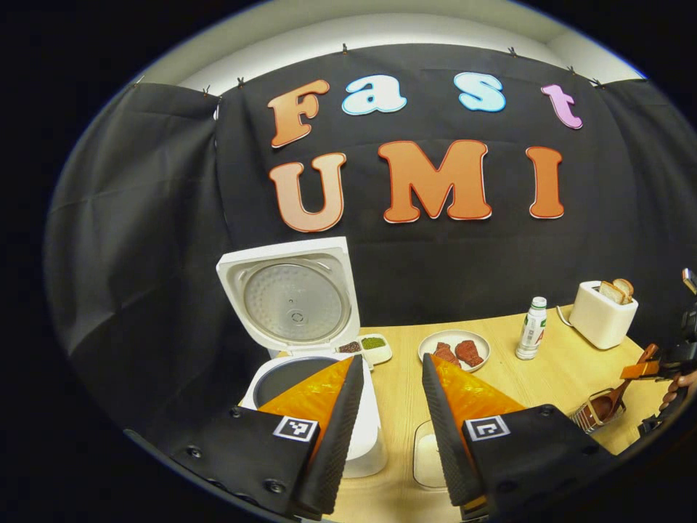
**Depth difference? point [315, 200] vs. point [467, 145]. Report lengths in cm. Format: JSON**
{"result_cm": 25.7}

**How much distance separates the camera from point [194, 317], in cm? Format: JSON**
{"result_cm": 75.2}

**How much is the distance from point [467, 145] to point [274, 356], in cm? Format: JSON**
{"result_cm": 148.9}

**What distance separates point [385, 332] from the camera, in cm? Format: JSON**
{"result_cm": 78.5}

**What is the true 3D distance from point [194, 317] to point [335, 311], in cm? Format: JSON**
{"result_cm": 69.2}

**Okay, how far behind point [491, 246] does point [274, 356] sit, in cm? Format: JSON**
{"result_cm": 55.6}

